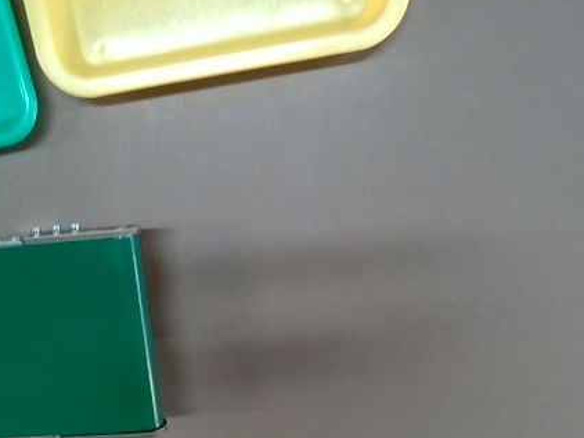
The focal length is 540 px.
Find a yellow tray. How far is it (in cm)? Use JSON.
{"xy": [116, 27], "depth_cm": 39.9}
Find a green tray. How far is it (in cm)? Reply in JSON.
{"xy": [15, 337], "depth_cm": 39.3}
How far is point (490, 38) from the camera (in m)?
0.39
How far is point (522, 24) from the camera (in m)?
0.38
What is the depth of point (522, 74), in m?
0.39
